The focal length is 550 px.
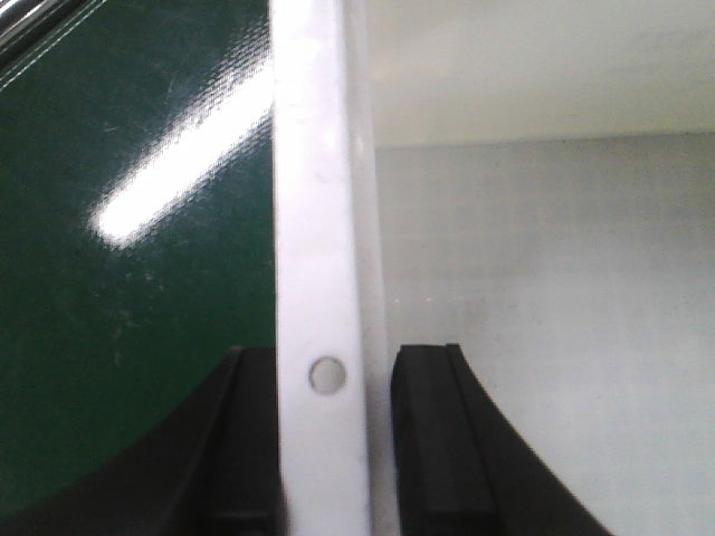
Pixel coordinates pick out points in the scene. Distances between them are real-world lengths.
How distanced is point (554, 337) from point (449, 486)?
25.3cm

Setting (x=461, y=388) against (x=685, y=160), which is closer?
(x=461, y=388)

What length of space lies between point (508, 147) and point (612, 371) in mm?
138

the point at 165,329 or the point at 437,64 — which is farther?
the point at 165,329

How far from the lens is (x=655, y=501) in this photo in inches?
11.28

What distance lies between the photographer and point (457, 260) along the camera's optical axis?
0.32 m

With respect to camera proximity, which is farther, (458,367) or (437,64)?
(437,64)

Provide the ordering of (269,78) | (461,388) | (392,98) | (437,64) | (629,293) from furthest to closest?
(269,78) > (629,293) > (392,98) > (437,64) > (461,388)

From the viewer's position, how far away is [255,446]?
83 mm

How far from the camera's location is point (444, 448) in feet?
0.27

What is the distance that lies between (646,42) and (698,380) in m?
0.18

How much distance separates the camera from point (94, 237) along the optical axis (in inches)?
13.04

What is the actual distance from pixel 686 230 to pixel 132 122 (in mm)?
336

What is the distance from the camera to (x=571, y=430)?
29.4 centimetres

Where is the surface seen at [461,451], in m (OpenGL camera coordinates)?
(0.018, -0.030, -0.081)

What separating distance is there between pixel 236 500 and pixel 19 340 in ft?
0.98

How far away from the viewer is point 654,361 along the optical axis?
30.0cm

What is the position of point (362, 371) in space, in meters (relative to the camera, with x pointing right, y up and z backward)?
(0.004, -0.021, -0.090)

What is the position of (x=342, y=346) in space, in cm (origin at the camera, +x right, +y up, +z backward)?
(0.0, -1.6, -8.8)

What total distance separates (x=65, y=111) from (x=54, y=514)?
1.114 ft

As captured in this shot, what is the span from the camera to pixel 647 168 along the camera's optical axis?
1.063 feet

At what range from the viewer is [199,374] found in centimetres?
31.2

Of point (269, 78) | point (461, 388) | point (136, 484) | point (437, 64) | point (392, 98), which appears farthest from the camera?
point (269, 78)
